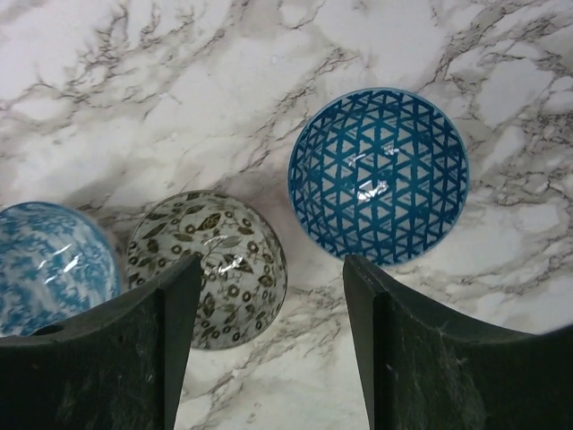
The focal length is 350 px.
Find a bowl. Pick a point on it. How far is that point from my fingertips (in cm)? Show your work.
Where the fingertips would meet: at (272, 260), depth ~ 14.9 cm
Bowl: at (379, 172), depth ~ 26.9 cm
Forward = object depth - fingertip depth = 26.9 - 14.9 = 12.0 cm
Right of the fingertips ~ 7.6 cm
Down from the fingertips ~ -5.2 cm
Total distance = sqrt(forward**2 + right**2 + down**2) = sqrt(12.0**2 + 7.6**2 + (-5.2)**2) = 15.1 cm
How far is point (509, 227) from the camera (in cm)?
28.3
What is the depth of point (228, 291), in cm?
29.4
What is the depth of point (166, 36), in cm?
28.3
